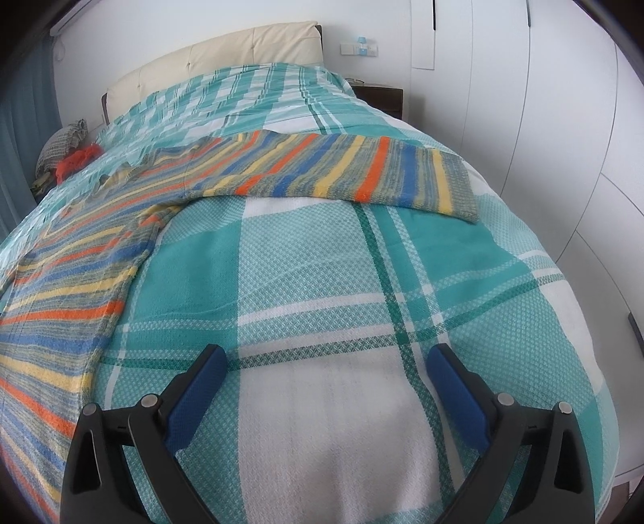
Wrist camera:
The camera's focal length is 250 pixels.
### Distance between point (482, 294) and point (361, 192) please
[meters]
0.103 m

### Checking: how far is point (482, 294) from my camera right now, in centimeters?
11.3 cm

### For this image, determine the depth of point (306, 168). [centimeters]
19.2 cm

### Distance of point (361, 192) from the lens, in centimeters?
16.4 cm

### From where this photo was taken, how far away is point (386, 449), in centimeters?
7.2 cm

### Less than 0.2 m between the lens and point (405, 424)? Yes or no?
yes

